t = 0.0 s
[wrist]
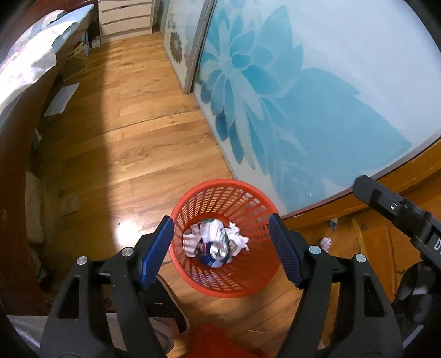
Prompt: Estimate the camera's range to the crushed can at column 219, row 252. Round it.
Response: 48 cm.

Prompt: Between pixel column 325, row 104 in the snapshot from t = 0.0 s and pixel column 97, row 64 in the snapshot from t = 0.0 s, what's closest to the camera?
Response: Pixel column 325, row 104 in the snapshot from t = 0.0 s.

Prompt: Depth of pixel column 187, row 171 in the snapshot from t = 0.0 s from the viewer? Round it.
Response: 66 cm.

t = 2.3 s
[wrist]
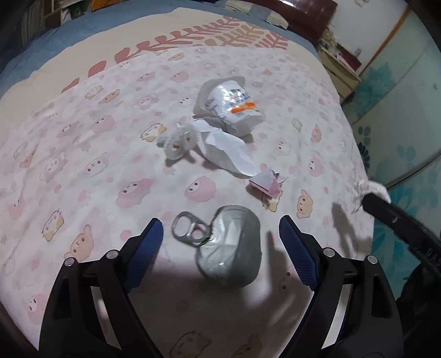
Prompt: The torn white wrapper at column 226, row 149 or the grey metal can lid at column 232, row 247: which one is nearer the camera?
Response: The grey metal can lid.

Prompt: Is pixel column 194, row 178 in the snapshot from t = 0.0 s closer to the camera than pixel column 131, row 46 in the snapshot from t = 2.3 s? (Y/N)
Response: N.

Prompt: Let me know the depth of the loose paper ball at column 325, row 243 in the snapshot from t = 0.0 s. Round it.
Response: 60 cm.

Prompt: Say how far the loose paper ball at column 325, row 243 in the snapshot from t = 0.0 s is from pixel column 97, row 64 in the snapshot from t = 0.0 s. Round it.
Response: 173 cm.

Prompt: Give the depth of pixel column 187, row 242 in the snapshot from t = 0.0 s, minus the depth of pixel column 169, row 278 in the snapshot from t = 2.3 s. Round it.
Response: 42 cm.

